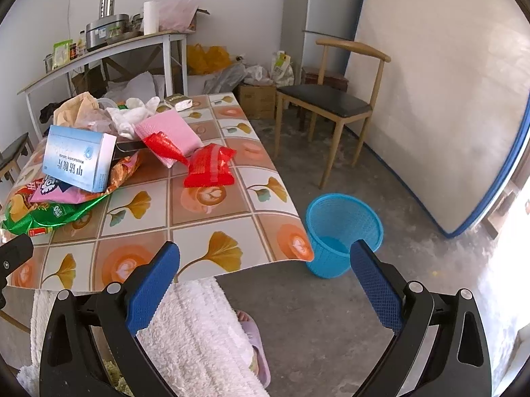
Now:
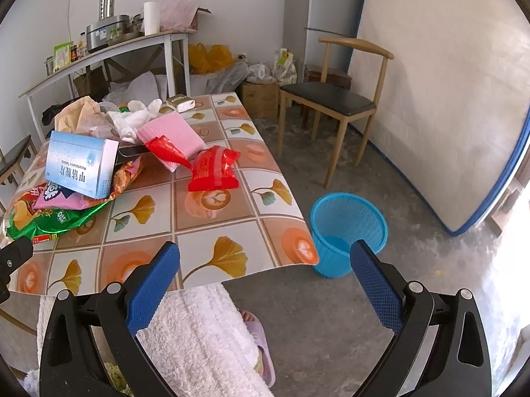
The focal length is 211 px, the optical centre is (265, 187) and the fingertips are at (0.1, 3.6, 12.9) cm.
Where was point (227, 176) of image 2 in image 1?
[223, 172]
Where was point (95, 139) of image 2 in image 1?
[93, 133]
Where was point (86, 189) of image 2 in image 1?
[83, 182]
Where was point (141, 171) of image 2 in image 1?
[137, 167]
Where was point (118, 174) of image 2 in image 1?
[115, 169]
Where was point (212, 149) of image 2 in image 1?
[209, 146]
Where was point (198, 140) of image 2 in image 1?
[194, 138]
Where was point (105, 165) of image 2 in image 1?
[103, 159]
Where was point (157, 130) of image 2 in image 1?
[155, 126]
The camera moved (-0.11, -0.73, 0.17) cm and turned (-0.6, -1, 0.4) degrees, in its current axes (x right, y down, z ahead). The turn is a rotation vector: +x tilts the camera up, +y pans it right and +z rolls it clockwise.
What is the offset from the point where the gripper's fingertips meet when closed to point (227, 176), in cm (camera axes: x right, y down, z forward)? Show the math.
Match in image 1: (223, 172)
Lens distortion: small
Corrected for the turn = (223, 172) rotated by (0.6, 1, -0.4) degrees = (227, 170)
Disparity in y = 170 - 176 = -6 px, too small to triangulate
Depth by eye: about 26.5 cm
Right of the camera = (x - centre x) * depth / focal length = (227 - 265) * 26.5 / 211 = -4.8 cm
Down from the camera = (y - centre y) * depth / focal length = (176 - 187) * 26.5 / 211 = -1.4 cm
From the fingertips = (right, down, depth) - fingertips = (-4.8, -1.4, 26.5) - (0.1, 3.6, 12.9) = (-4.9, -5.0, 13.6) cm
If I closed now, would that point be between the fingertips? no
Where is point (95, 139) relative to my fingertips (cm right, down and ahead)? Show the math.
Match in image 1: (93, 133)
Lens distortion: too large to triangulate
Depth by eye: about 17.1 cm
Right of the camera: about -18.8 cm
Down from the camera: about -5.3 cm
From the fingertips = (right, down, depth) - fingertips = (-18.8, -5.3, 17.1) - (0.1, 3.6, 12.9) = (-18.9, -8.9, 4.2) cm
If I closed now, would that point be between the fingertips? no
